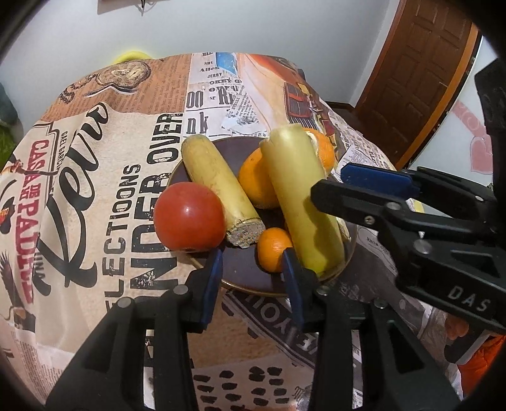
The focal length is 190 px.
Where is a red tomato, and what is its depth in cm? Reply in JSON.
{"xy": [188, 217], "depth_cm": 10.6}
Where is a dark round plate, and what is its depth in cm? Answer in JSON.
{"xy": [243, 274], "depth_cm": 13.5}
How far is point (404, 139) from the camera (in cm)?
136.7
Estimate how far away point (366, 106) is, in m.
1.636
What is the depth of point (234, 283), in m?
0.122
